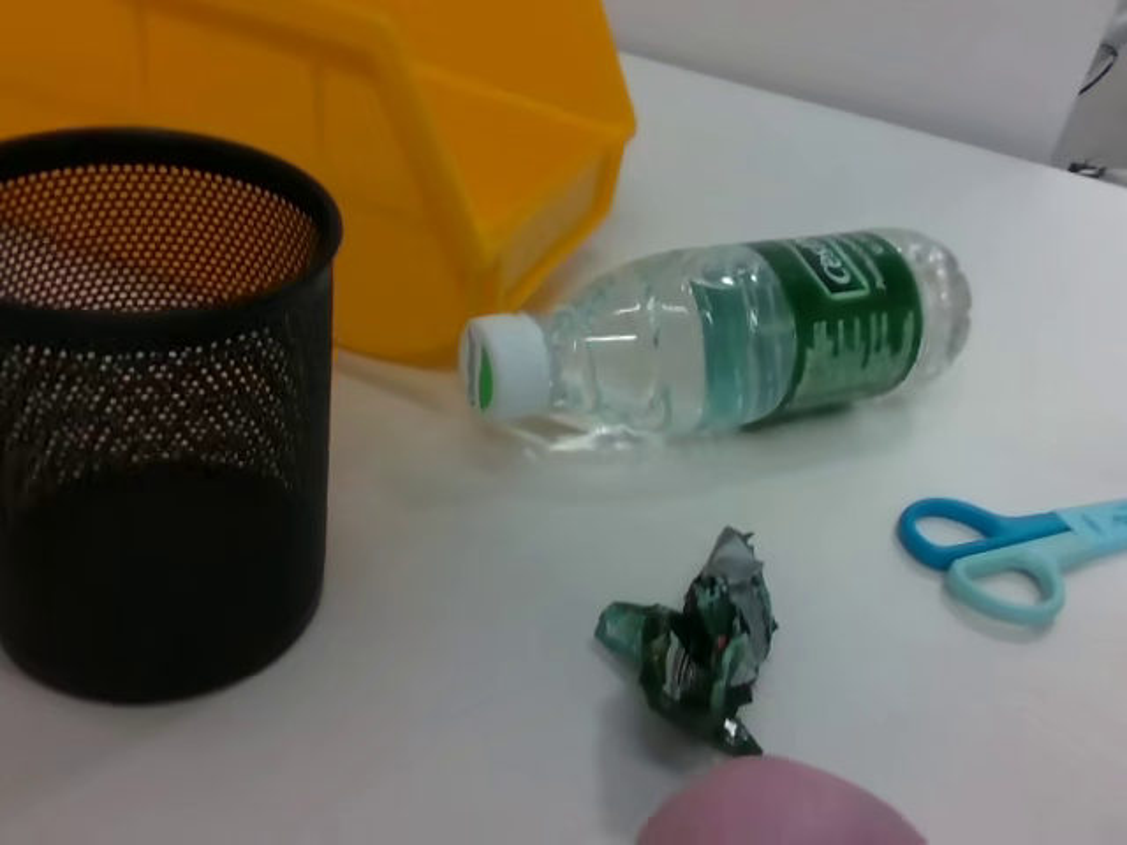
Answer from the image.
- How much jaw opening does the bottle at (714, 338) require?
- about 57 millimetres
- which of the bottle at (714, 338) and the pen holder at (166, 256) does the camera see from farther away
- the bottle
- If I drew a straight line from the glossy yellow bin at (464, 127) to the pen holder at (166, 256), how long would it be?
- about 197 millimetres
